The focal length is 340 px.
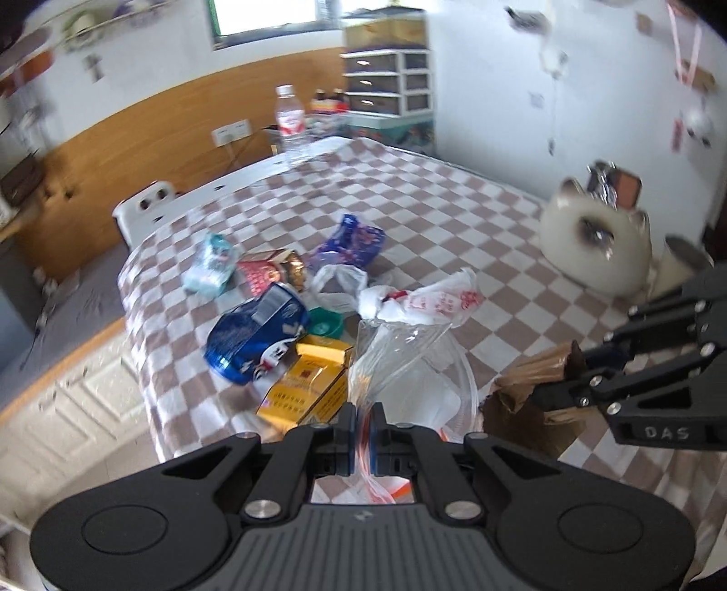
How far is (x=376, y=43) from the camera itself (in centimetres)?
95.3

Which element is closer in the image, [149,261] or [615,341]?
[615,341]

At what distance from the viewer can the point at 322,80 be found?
1.32m

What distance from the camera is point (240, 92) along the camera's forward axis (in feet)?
3.74

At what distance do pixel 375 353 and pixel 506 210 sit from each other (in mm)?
473

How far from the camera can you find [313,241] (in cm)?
49.6

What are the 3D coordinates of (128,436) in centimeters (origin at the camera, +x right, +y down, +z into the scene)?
(-92.7, 41.3, 106.7)

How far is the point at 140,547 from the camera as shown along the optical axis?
0.04m

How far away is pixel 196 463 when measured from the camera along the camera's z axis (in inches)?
3.04

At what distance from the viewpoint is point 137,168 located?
1.05 m

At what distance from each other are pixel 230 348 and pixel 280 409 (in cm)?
7.4

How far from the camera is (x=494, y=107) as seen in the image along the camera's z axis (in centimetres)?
96.8

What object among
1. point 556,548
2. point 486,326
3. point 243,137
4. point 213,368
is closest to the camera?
point 556,548

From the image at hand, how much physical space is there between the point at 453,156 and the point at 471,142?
122 millimetres

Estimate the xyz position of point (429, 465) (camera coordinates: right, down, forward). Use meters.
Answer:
(0.017, 0.033, 0.079)

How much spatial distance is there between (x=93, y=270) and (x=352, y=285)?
127.4 cm

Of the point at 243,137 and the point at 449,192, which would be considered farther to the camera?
the point at 243,137
